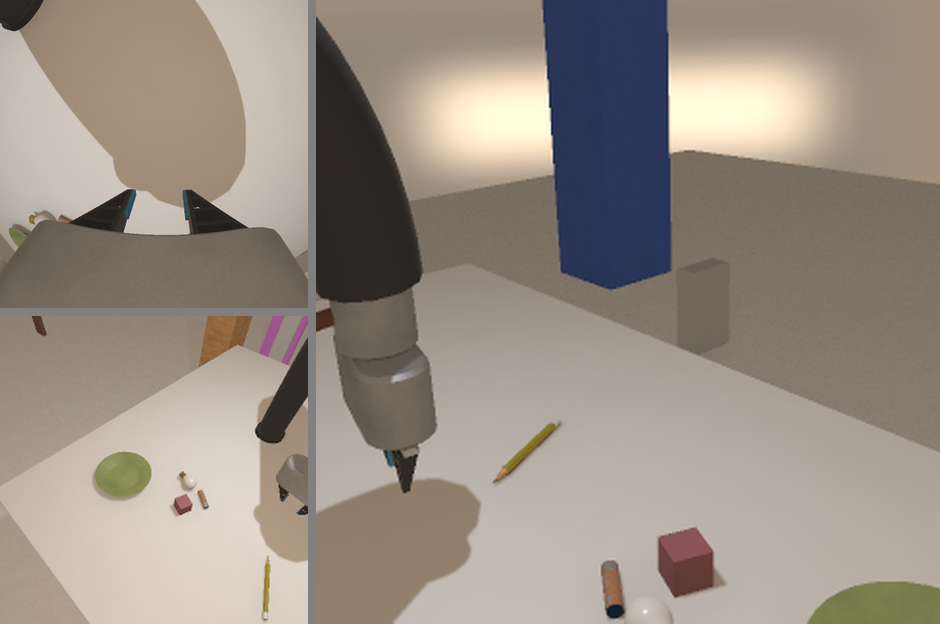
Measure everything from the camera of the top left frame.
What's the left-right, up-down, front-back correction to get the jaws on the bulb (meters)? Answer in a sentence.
It's 0.207 m left, 0.099 m down and 0.033 m forward.
